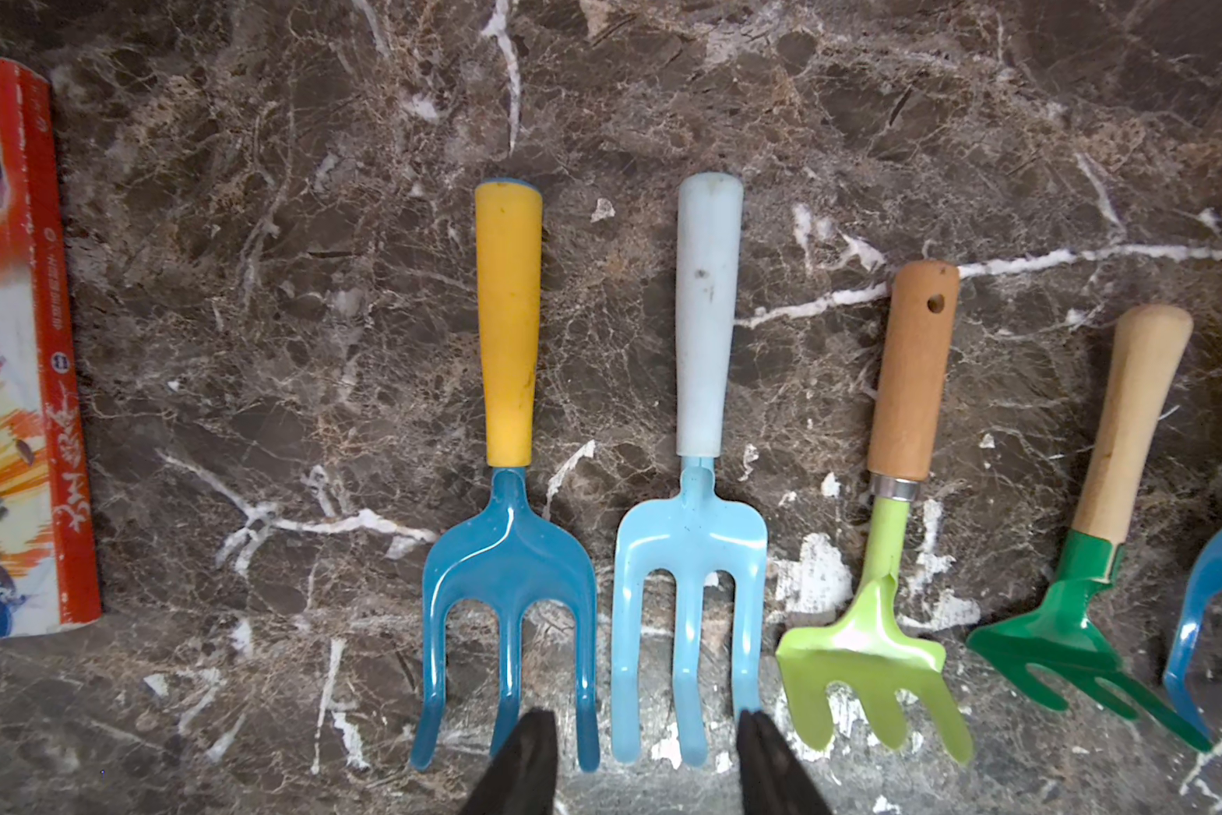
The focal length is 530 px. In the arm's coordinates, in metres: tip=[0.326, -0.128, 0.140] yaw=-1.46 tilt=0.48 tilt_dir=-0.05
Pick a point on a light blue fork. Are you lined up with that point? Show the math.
Light blue fork: at (695, 534)
Going straight down, the gripper lands at: (620, 577)
Gap right in the image ≈ 0.031 m
Gap up in the image ≈ 0.016 m
Image right, in the arm's axes = (cos(yaw), sin(yaw)) = (cos(-1.46), sin(-1.46)) = (0.111, -0.994)
Image up, in the arm's axes = (-sin(yaw), cos(yaw)) = (0.994, 0.111)
Move = gap right × image right + gap up × image up = 0.031 × (0.111, -0.994) + 0.016 × (0.994, 0.111) = (0.019, -0.029) m
Target = tip + move = (0.326, -0.128) + (0.019, -0.029) = (0.345, -0.157) m
Distance to move = √(0.019² + (-0.029)²) = 0.035 m
Lined up (within 0.02 m)? 0.035 ≥ 0.02, so no
